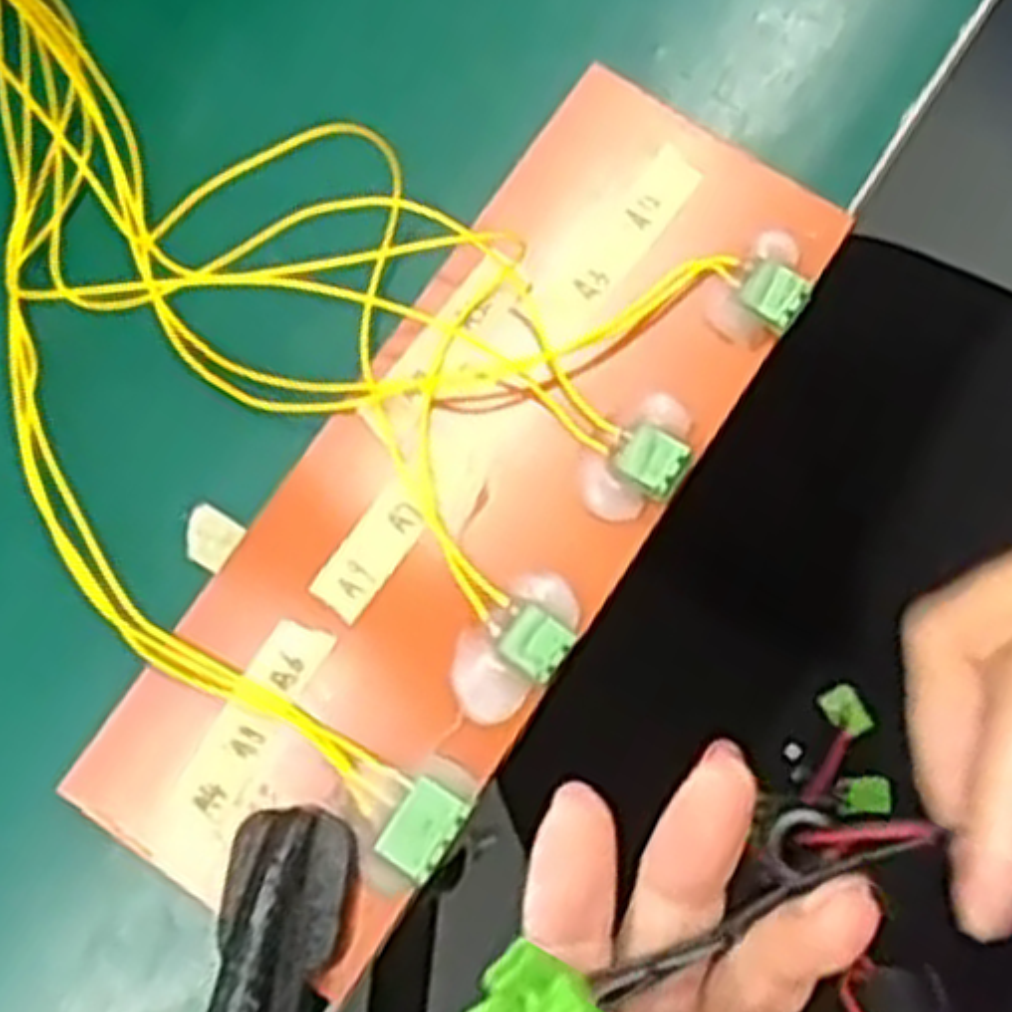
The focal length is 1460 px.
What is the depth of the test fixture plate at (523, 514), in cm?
31.3
